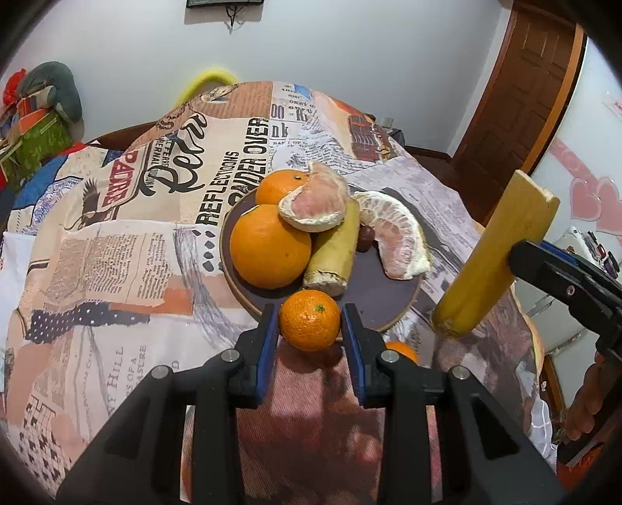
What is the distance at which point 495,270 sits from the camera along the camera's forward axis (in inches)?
3.87

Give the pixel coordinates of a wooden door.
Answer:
(517,97)

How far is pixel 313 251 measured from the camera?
0.194 m

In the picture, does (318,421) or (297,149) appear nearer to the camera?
(318,421)

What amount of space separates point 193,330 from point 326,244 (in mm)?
124

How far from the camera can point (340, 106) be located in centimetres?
56.5

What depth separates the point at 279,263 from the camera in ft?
0.539

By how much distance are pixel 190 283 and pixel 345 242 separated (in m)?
0.135

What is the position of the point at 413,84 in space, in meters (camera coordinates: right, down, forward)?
(0.753, -1.240, 1.348)

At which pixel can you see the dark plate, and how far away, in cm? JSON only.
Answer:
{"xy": [373, 299], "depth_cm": 20.3}

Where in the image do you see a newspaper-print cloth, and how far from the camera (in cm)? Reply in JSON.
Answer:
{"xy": [136, 217], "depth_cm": 20.0}

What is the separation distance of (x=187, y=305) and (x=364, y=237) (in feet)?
0.568

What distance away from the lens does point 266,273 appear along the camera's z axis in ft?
0.538

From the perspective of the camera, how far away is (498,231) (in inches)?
3.72

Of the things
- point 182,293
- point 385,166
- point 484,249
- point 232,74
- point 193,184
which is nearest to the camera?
point 484,249

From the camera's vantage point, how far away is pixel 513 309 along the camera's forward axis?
24.3 cm

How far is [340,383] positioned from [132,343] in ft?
0.511

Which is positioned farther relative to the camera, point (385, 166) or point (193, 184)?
point (385, 166)

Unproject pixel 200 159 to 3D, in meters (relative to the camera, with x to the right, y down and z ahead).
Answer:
(-0.182, -0.148, 0.338)

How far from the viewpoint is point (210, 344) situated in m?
0.152

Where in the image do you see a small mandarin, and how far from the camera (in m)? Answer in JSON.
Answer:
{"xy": [310, 320], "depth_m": 0.111}
